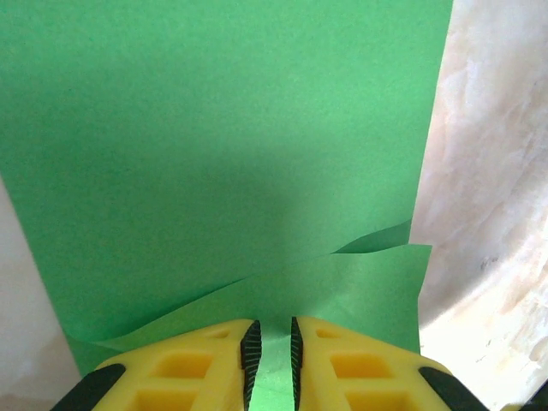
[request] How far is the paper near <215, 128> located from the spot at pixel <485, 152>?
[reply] Straight line: 10.4 centimetres.
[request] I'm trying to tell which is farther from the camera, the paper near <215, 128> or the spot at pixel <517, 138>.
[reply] It's the spot at pixel <517, 138>.
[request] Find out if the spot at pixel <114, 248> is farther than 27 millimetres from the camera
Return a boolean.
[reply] true
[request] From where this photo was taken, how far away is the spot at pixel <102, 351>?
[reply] Around 7.2 centimetres.
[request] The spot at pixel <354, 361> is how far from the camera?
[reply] The spot at pixel <354, 361> sits about 7.1 centimetres away.
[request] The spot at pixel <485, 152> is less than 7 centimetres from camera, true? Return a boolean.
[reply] false
